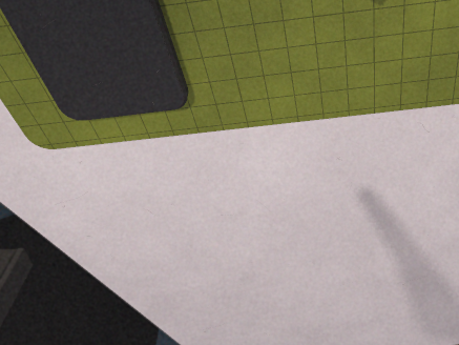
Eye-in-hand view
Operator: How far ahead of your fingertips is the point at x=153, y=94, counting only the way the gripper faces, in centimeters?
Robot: ~17.2 cm
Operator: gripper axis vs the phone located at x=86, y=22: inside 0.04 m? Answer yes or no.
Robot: no
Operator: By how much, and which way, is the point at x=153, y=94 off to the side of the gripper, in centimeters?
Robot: left 6.9 cm
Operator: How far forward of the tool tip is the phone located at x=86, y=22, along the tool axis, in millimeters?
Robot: ~168 mm
